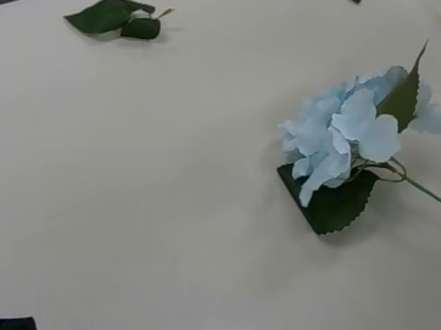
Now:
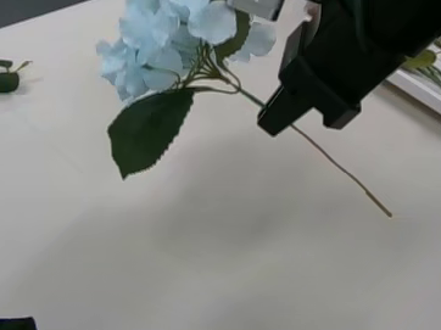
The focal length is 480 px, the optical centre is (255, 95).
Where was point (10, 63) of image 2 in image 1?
[152, 9]
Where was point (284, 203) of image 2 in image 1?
[424, 207]
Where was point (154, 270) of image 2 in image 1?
[282, 258]
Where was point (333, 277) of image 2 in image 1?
out of view
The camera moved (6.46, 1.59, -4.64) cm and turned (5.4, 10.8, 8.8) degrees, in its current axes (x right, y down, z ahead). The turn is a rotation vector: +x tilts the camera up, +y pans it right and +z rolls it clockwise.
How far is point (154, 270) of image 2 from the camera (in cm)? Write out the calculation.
In image 1: (282, 258)
Lens distortion: small
Without the rotation = (282, 258) rotated by (-5.4, -10.8, -8.8) degrees = (220, 311)
Disparity in x = 220 - 154 = 66 px
Pixels from centre = 220 - 255 = -35 px
Depth = (focal length · move right - pixels from centre · move ahead) / disparity = (480 · 6.46 - (-35) · (-4.64)) / 66 = (3100.8 - 162.4) / 66 = 2938.4 / 66 = 44.5 cm
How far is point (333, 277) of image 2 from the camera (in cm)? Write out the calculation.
In image 1: out of view, so can't triangulate
Estimated depth ≈ 48.7 cm
